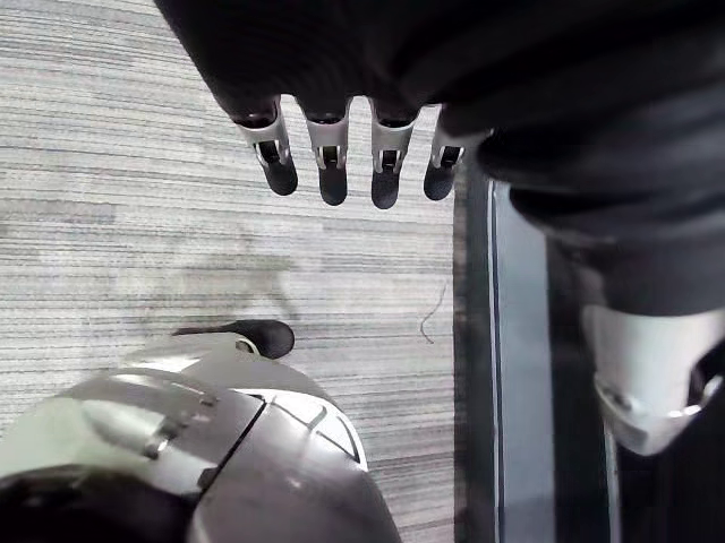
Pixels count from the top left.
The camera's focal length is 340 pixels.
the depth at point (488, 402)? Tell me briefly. Point (488, 402) sits about 559 millimetres away.
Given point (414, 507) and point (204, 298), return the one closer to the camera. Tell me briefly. Pretty sure it's point (204, 298).
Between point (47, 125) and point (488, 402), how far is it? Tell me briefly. About 775 millimetres apart.
